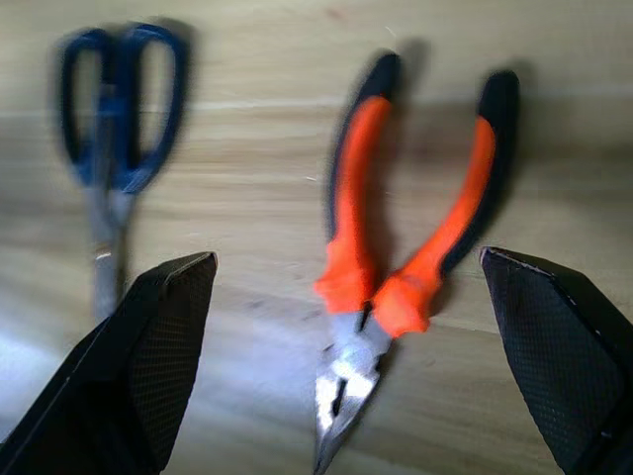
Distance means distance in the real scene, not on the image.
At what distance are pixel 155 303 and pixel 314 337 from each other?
102 mm

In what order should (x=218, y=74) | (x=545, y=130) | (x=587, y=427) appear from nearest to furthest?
(x=587, y=427), (x=545, y=130), (x=218, y=74)

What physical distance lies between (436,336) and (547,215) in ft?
0.187

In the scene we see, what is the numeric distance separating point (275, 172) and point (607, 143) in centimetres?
11.9

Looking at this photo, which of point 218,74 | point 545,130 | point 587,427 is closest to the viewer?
point 587,427

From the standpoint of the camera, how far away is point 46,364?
225 millimetres

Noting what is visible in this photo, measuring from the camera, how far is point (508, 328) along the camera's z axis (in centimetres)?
9.0

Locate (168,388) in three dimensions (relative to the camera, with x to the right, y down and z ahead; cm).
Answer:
(-2.8, 2.9, 7.1)

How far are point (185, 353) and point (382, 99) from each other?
0.362 feet

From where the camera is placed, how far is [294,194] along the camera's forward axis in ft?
0.535

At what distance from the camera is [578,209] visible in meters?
0.126

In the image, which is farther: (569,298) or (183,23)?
(183,23)

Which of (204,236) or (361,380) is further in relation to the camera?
(204,236)

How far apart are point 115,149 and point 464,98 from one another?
0.551 feet

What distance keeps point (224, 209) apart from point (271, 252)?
31 millimetres

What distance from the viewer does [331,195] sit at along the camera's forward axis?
150mm

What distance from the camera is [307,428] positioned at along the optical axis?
0.164 meters

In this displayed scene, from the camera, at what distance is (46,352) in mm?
225

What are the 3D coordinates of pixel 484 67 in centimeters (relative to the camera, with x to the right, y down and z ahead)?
(5.9, -5.9, 13.5)

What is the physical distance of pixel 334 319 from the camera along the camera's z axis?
152 mm

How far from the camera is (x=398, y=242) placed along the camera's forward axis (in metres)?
0.147

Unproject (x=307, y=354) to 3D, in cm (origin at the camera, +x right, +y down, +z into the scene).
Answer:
(-0.4, 5.0, 16.3)
